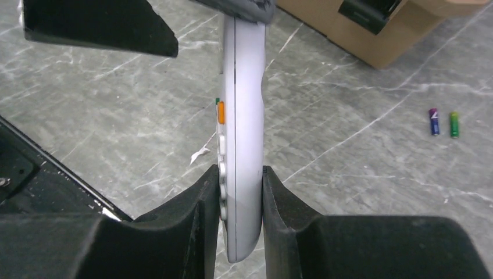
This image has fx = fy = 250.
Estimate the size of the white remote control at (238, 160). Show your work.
True size ≈ 10.8 cm
Endpoints: (237, 261), (241, 20)
Size in pixels = √((241 − 237)² + (261 − 20)²) = 241 px
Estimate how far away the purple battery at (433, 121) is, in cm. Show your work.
True size ≈ 4.3 cm
Endpoints: (432, 108), (435, 134)
Size in pixels = √((435 − 432)² + (134 − 108)²) = 26 px
Depth = focal length × true size ÷ size in pixels = 250 × 4.3 ÷ 26 = 41.3 cm
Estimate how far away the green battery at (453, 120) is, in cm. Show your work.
True size ≈ 4.3 cm
Endpoints: (453, 111), (455, 137)
Size in pixels = √((455 − 453)² + (137 − 111)²) = 26 px
Depth = focal length × true size ÷ size in pixels = 250 × 4.3 ÷ 26 = 41.3 cm
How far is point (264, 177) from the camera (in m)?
0.119
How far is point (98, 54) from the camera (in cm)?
38.8
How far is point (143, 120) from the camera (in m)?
0.367
